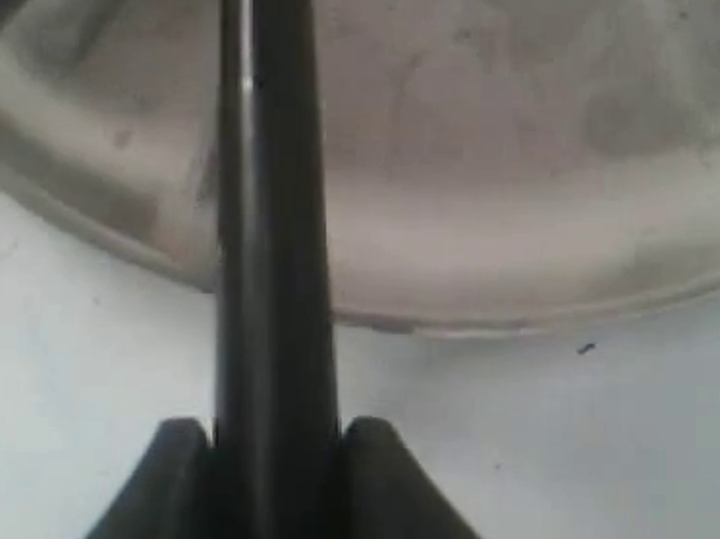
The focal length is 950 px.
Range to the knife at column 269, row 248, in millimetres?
115 mm

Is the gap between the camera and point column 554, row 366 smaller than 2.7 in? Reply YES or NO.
NO

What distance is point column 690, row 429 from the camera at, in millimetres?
172 mm

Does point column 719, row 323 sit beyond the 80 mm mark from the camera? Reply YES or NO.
YES

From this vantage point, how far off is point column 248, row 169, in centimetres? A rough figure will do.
12 cm

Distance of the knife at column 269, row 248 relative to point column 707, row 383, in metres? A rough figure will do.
0.09 m

